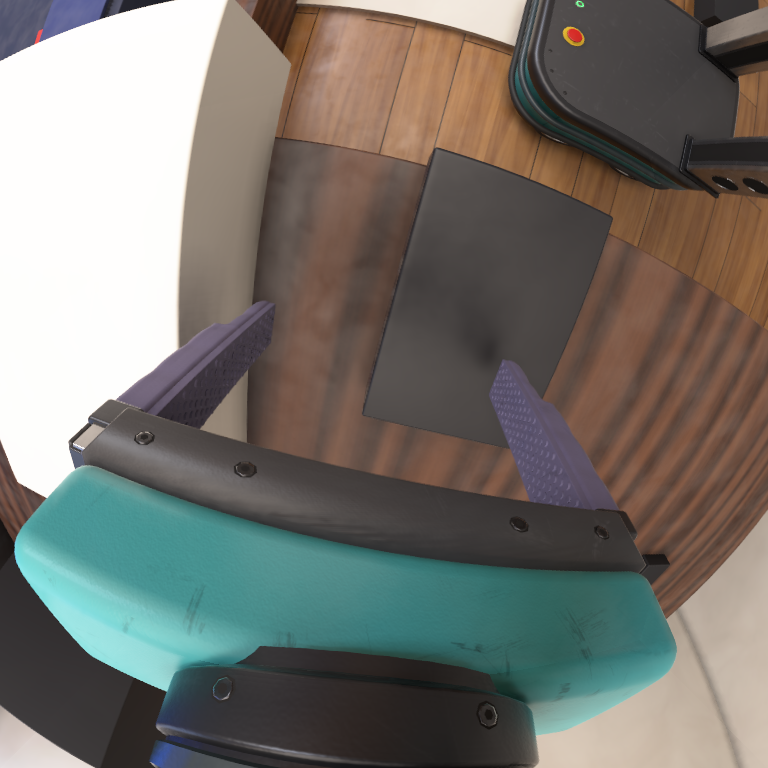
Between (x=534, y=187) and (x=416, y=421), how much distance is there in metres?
0.17

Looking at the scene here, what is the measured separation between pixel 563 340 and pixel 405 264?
11.5 centimetres

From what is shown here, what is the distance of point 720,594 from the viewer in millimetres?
934

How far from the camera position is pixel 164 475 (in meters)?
0.06

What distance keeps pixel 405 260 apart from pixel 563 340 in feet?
0.38

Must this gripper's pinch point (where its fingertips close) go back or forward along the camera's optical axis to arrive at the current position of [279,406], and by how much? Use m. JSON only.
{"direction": "forward", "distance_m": 0.099}

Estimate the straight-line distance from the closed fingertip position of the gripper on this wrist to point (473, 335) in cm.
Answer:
6.1

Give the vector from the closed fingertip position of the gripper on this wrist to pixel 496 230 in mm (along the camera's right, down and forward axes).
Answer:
(64, -71, -6)

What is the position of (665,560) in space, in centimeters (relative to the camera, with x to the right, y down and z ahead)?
(39.2, 24.6, 38.5)

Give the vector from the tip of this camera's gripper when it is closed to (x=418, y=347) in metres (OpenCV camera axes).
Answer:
(0.020, -0.004, 0.029)

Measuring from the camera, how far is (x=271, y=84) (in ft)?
0.57

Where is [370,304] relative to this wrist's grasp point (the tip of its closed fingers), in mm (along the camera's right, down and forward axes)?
(-11, -38, 58)

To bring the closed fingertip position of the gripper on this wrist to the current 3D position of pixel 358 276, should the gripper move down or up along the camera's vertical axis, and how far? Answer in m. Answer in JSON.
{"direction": "up", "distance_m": 0.056}

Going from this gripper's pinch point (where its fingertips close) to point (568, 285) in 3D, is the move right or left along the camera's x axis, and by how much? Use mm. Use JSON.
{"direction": "right", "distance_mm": 114}

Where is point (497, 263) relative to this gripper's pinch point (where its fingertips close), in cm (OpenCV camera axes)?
(6.6, -5.3, 0.3)

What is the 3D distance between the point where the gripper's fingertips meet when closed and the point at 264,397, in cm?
14.2

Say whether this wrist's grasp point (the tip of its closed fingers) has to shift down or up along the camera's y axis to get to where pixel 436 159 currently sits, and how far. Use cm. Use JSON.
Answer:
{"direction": "up", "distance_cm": 10.7}

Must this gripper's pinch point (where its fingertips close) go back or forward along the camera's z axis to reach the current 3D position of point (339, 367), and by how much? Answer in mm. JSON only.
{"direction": "forward", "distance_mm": 81}

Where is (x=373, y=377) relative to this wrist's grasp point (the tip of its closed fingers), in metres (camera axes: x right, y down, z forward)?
(-0.008, 0.015, 0.040)

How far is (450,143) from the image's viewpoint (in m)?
0.81
